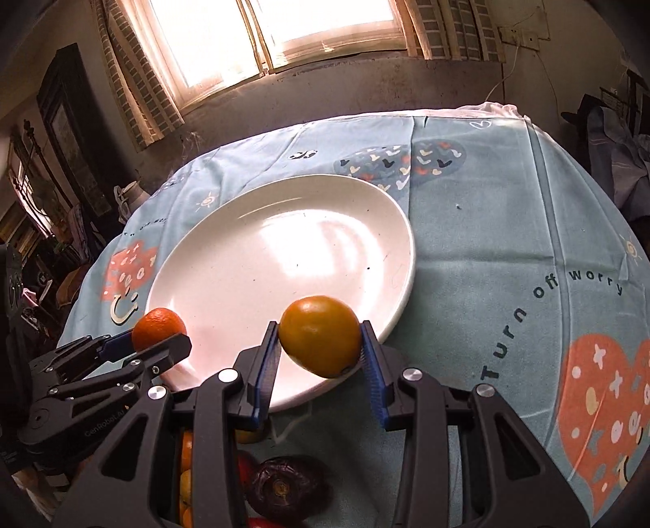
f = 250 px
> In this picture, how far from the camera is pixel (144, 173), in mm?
The camera is 1179 millimeters from pixel (144, 173).
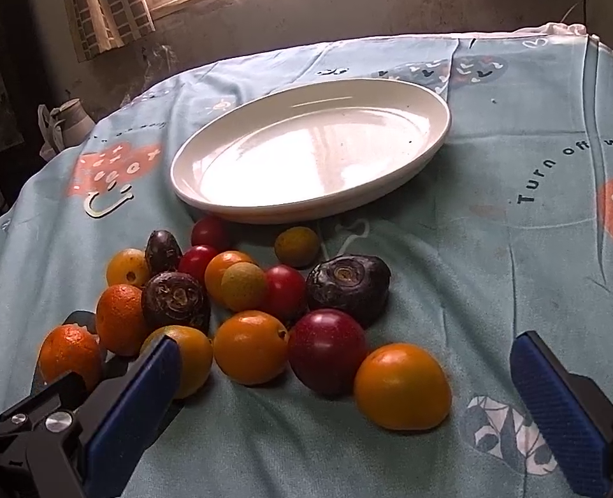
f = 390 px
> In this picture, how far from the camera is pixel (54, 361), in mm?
The camera is 193 millimeters from pixel (54, 361).
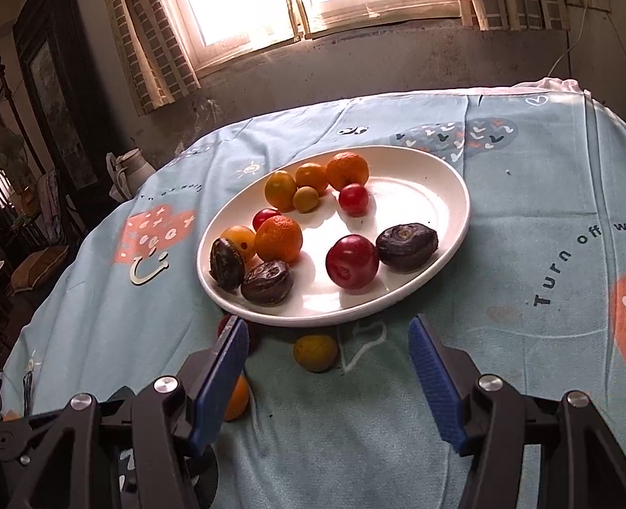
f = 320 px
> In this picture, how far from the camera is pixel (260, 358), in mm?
The camera is 224 millimeters from pixel (260, 358).
